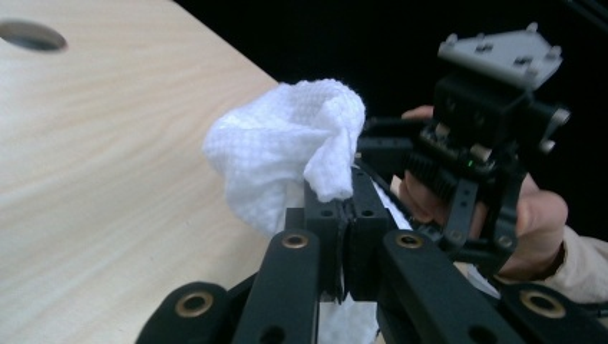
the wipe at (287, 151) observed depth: 10.7 cm
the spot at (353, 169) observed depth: 10.5 cm
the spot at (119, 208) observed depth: 22.0 cm
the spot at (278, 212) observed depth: 11.4 cm
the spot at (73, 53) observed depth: 30.0 cm
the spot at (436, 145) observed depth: 18.2 cm
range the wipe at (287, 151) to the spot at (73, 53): 31.1 cm
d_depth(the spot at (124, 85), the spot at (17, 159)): 10.0 cm
